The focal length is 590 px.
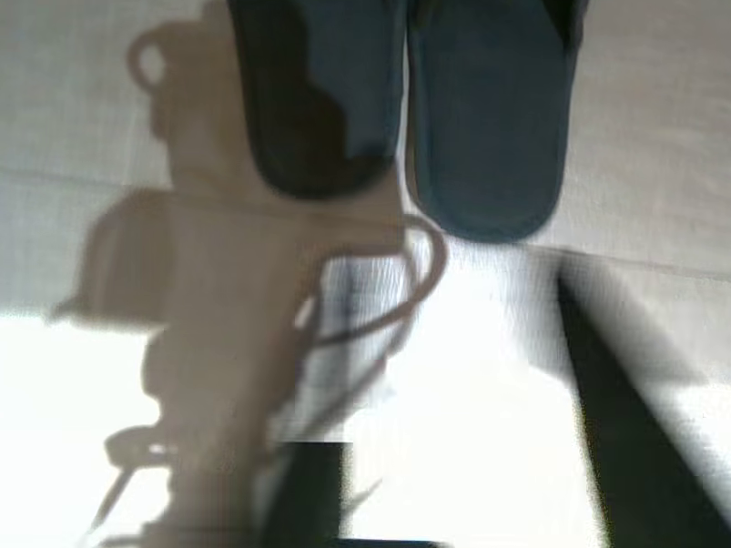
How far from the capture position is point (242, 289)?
1.076 feet

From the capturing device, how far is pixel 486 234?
301 mm

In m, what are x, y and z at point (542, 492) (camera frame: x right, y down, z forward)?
(0.112, 0.138, 0.362)

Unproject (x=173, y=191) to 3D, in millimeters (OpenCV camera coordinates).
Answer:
(-99, -43, 316)

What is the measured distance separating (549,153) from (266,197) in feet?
0.49

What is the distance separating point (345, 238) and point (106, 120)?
0.13m

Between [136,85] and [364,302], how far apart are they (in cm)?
16.1

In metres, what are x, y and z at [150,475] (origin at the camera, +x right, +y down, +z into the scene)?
(-0.121, 0.114, 0.342)

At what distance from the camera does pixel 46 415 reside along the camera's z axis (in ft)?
1.09

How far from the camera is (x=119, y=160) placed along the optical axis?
311 mm

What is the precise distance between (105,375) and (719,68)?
38.3 centimetres

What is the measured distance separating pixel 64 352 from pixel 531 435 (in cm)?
27.0

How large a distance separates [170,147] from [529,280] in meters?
0.21

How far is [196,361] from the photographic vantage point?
1.093 feet

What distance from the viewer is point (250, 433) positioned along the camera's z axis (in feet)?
1.12

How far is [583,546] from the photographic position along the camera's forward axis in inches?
14.60

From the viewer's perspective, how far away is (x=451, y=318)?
33.8cm

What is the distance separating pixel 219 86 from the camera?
30.8cm
